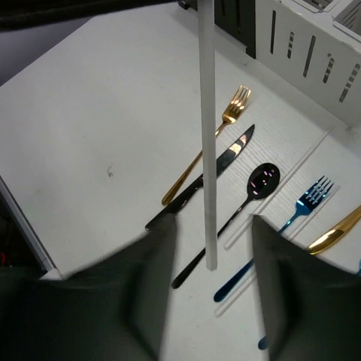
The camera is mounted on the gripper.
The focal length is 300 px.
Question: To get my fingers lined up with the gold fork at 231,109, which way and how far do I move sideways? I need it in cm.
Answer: That's 2.5 cm to the right.

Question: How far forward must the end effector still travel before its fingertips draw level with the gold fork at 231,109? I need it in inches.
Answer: Something like 11.5 in.

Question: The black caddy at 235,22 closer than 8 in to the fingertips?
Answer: Nope.

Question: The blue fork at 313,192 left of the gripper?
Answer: Nope.

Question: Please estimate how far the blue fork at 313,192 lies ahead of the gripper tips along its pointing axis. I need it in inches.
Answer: 6.5 in.

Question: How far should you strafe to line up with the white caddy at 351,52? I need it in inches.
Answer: Roughly 5.8 in to the right for the white caddy at 351,52.

